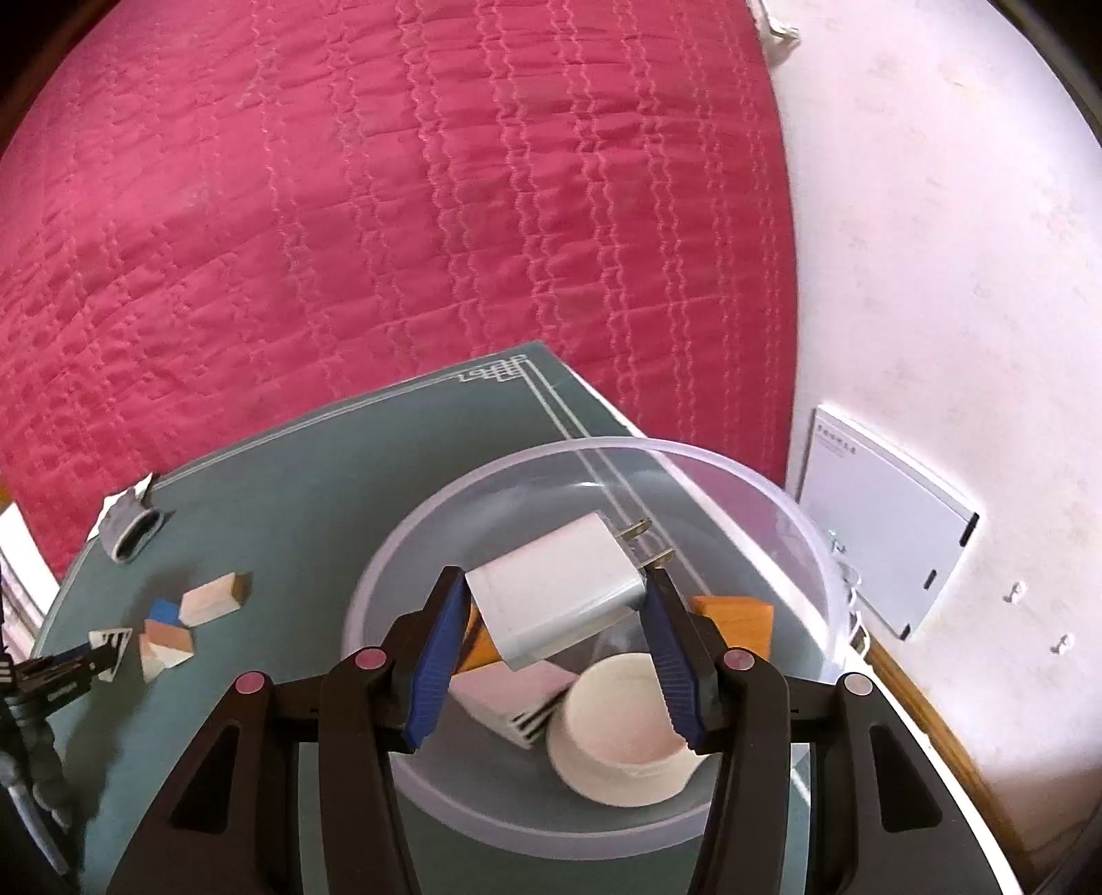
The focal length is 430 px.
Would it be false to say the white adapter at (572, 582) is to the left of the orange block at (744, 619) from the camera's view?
no

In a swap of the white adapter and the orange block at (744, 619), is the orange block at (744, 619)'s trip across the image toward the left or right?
left

